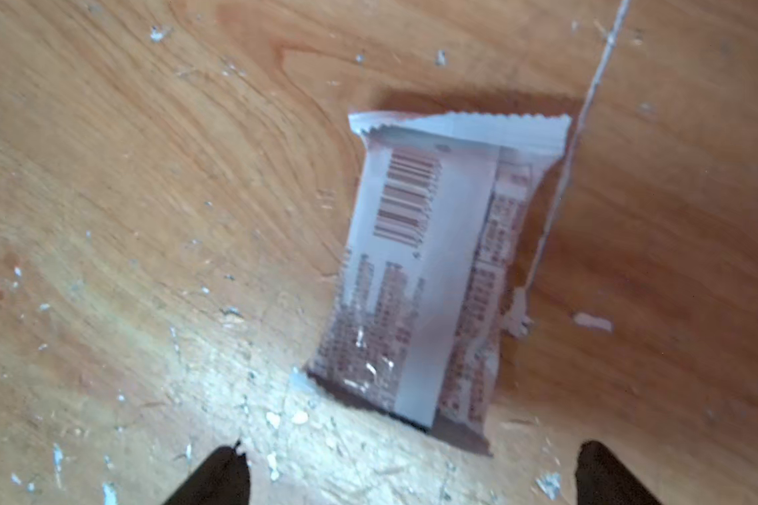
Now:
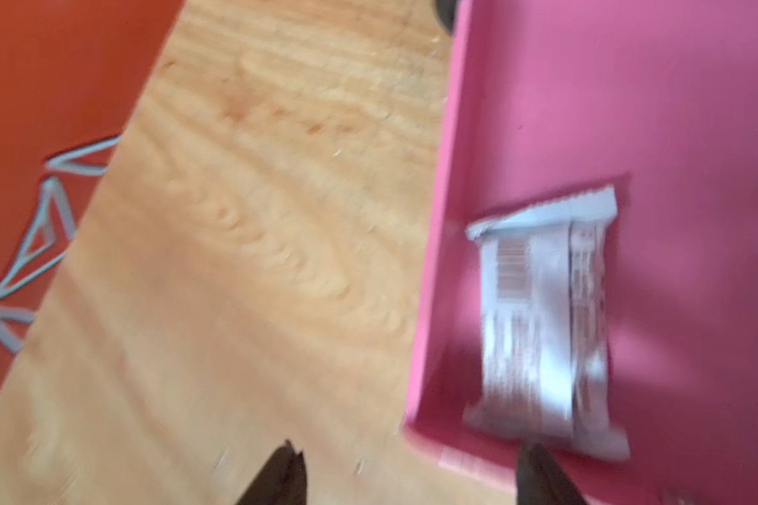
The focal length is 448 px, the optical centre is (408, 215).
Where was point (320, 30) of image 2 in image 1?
out of view
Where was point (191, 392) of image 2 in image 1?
out of view
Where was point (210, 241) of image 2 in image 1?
out of view
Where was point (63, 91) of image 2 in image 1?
out of view
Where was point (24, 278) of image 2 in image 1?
out of view
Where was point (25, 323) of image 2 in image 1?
out of view
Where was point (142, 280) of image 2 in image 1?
out of view
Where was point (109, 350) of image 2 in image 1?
out of view
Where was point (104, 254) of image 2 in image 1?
out of view
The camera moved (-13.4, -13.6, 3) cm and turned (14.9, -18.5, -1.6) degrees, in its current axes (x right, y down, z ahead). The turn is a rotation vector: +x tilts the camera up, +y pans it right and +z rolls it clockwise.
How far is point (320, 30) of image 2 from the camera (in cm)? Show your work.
Match in image 1: out of view, so can't triangulate
Depth by eye ≈ 27.2 cm
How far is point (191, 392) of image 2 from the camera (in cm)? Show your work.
Match in image 1: out of view, so can't triangulate
Depth by eye ≈ 25.7 cm
